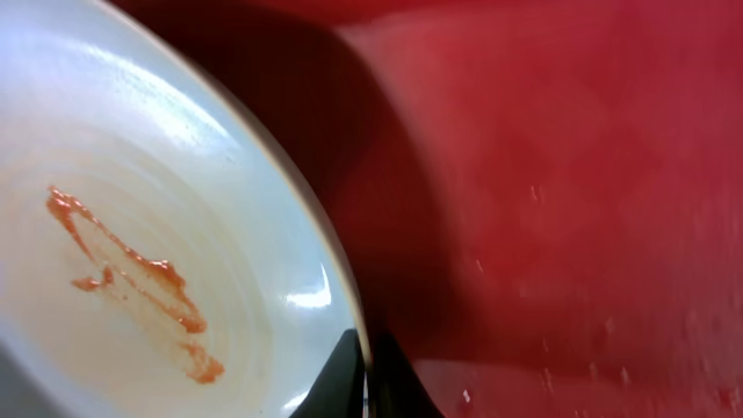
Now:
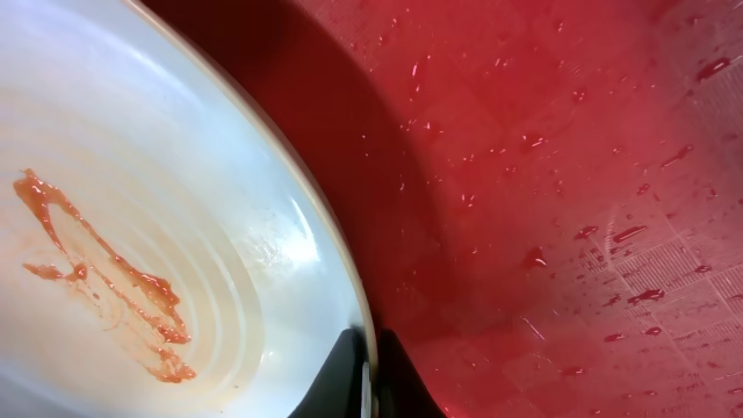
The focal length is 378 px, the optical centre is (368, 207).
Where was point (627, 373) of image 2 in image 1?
out of view
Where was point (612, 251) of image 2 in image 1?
out of view
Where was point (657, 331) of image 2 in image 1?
out of view
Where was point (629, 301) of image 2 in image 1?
out of view
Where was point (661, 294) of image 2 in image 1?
out of view
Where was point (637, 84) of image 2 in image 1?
out of view
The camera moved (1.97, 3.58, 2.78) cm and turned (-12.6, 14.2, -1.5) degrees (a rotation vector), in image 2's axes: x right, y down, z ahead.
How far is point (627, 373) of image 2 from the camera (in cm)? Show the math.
Same point in image 1: out of view, so can't triangulate
Depth ≈ 9.1 cm
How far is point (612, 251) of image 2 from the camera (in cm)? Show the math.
Same point in image 1: out of view, so can't triangulate
Depth ≈ 7.6 cm
